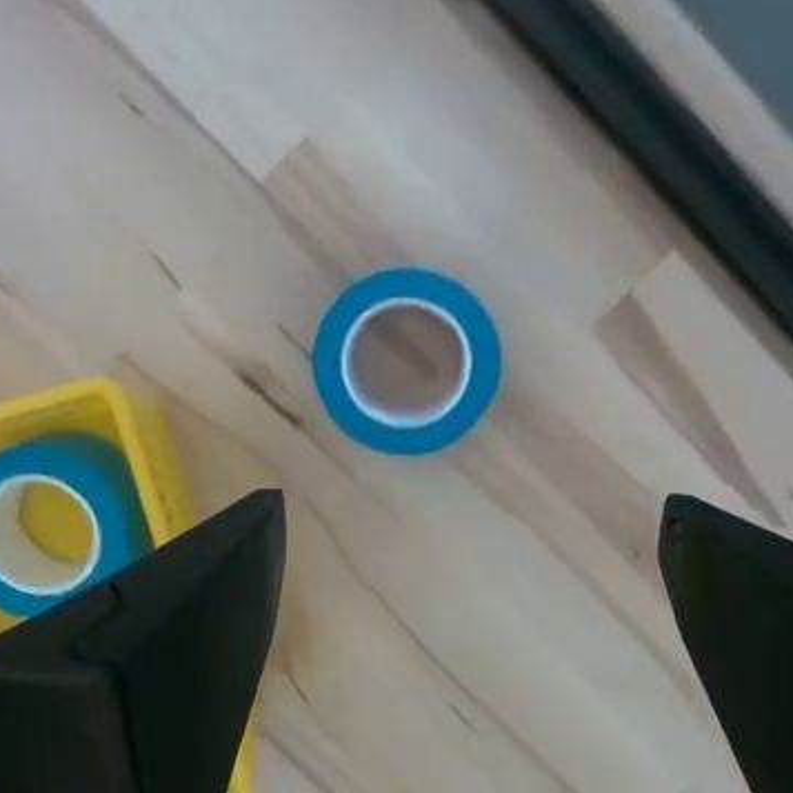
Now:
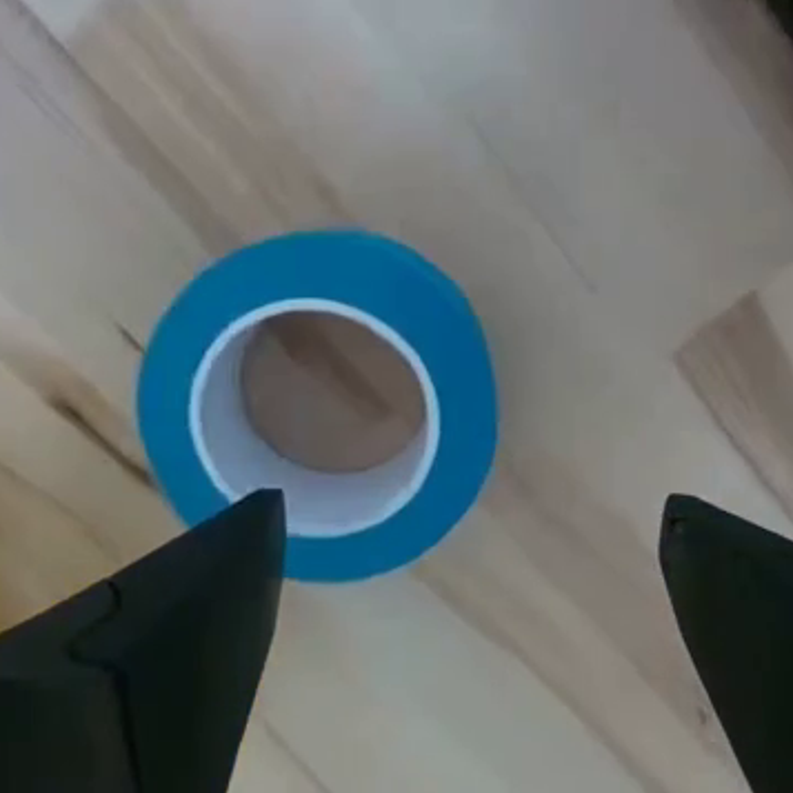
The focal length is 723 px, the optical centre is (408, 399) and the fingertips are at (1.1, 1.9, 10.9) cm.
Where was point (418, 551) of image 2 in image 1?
[452, 440]
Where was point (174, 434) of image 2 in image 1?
[333, 378]
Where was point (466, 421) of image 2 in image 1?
[484, 360]
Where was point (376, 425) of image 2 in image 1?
[430, 379]
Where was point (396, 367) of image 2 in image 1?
[445, 335]
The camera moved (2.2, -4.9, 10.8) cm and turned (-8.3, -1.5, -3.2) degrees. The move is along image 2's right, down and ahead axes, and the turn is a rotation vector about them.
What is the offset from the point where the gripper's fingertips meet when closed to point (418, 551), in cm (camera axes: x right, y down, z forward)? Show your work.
In image 1: (452, 440)
Lens distortion: small
Without the rotation = (452, 440) rotated by (8.3, 1.5, 3.2) degrees = (472, 338)
Disparity in y = 338 - 551 = -213 px
Pixels from centre = 338 - 399 = -61 px
Depth = (focal length * move down - pixels from centre * move ahead) / disparity = (723 * (-4.9) - (-61) * 10.8) / (-213) = (-3542.7 - (-658.8)) / (-213) = -2883.9 / (-213) = 13.5 cm
Right of the camera = (x - centre x) * depth / focal length = (418 - 408) * 13.5 / 723 = 0.2 cm
Down from the camera = (y - centre y) * depth / focal length = (551 - 399) * 13.5 / 723 = 2.8 cm
From the fingertips = (right, down, depth) - fingertips = (0.2, 2.8, 13.5) - (1.1, 1.9, 10.9) = (-0.9, 0.9, 2.6) cm
Between the fingers? no
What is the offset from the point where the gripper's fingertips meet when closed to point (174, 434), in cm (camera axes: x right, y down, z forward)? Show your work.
In image 1: (333, 378)
Lens distortion: small
Without the rotation = (333, 378) rotated by (8.3, 1.5, 3.2) degrees = (355, 269)
Disparity in x = 355 - 174 = 181 px
Pixels from centre = 355 - 408 = -53 px
Depth = (focal length * move right - pixels from centre * move ahead) / disparity = (723 * 2.2 - (-53) * 10.8) / 181 = (1590.6 - (-572.4)) / 181 = 2163 / 181 = 12.0 cm
Right of the camera = (x - centre x) * depth / focal length = (174 - 408) * 12.0 / 723 = -3.9 cm
Down from the camera = (y - centre y) * depth / focal length = (434 - 399) * 12.0 / 723 = 0.6 cm
From the fingertips = (right, down, depth) - fingertips = (-3.9, 0.6, 12.0) - (1.1, 1.9, 10.9) = (-5.0, -1.3, 1.1) cm
Between the fingers? maybe
